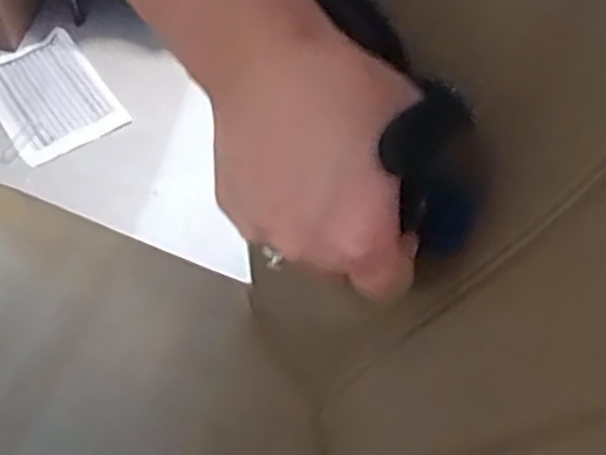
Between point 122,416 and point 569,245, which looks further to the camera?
point 122,416

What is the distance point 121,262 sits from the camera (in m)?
0.484

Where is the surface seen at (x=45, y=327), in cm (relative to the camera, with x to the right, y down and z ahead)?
(-18.6, 7.3, 44.8)

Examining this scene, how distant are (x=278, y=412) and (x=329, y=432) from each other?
4.7 cm

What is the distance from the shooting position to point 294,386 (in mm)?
446

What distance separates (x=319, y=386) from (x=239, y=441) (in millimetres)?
77

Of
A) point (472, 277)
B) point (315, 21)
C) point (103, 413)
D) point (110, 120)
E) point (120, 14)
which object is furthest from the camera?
point (120, 14)

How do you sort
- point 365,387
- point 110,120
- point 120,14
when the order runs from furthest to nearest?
point 120,14 > point 110,120 > point 365,387

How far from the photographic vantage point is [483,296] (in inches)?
10.51

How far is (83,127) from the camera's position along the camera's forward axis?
114.7 centimetres

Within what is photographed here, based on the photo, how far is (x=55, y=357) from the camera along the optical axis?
43.8 centimetres

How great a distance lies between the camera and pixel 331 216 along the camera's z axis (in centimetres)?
24.6

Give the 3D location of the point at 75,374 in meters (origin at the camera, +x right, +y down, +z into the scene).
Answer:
(-0.159, 0.104, 0.439)

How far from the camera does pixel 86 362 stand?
0.444 m

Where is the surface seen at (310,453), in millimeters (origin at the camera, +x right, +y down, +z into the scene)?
(3, 147, 435)

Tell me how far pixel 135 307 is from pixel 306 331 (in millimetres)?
135

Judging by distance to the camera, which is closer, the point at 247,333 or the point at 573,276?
the point at 573,276

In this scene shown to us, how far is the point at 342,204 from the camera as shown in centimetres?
24.5

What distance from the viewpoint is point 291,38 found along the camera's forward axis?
0.749ft

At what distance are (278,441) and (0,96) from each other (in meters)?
0.997

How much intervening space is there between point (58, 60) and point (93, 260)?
2.920ft

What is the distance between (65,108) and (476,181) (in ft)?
3.463

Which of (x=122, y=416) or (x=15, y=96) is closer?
(x=122, y=416)
